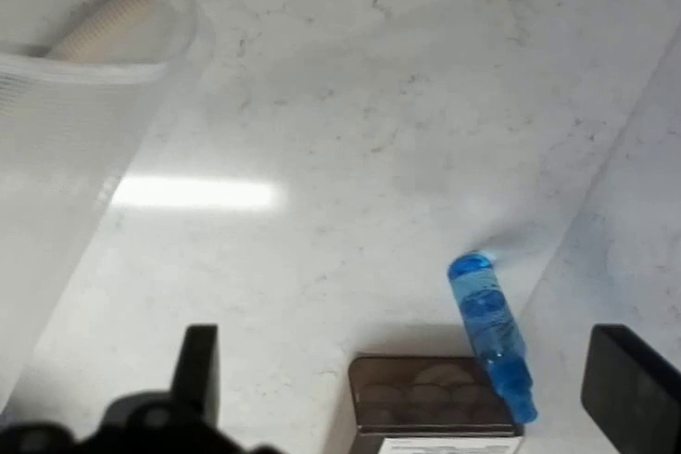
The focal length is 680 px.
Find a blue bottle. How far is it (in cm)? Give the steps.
Location: (495, 338)
Opposite edges: (472, 348), (518, 330)
Apparent size = √((518 − 472)² + (348 − 330)²) = 49 px
True size ≈ 3.1 cm
Depth = focal length × true size ÷ apparent size = 680 × 3.1 ÷ 49 = 43.0 cm
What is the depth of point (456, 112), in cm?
39.3
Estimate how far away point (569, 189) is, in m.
0.442
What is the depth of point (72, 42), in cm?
32.7
